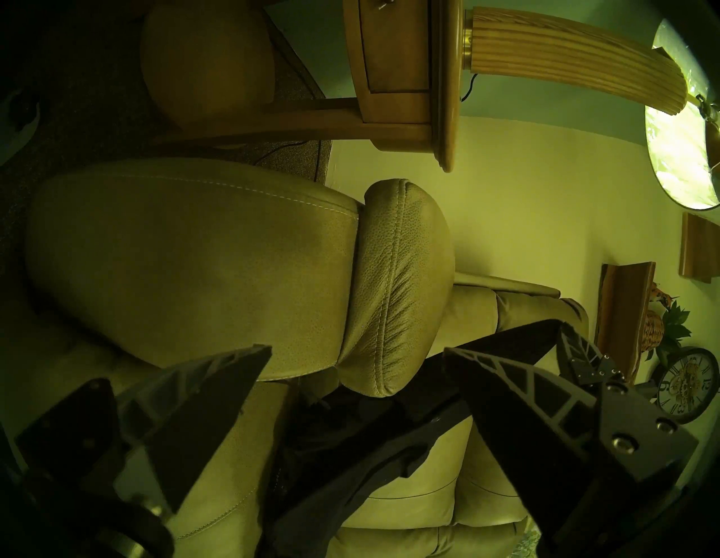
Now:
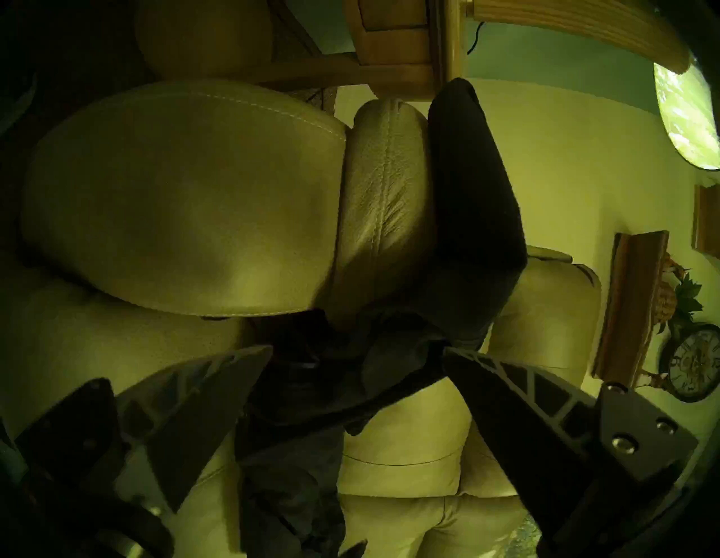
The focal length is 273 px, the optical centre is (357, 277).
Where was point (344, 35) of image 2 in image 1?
[346, 75]
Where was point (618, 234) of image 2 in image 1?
[604, 265]
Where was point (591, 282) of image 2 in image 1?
[578, 316]
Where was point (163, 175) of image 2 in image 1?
[196, 258]
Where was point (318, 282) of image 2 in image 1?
[331, 345]
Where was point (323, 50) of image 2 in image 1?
[324, 91]
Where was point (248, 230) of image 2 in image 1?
[274, 307]
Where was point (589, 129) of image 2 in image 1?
[576, 165]
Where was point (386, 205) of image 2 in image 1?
[394, 278]
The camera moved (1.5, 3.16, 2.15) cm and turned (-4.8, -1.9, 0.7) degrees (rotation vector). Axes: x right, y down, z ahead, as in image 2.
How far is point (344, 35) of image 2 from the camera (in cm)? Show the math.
In image 1: (346, 75)
Lens distortion: too large to triangulate
Estimated depth ~ 93.8 cm
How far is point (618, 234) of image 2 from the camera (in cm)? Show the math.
In image 1: (604, 265)
Lens distortion: too large to triangulate
Estimated depth ~ 94.2 cm
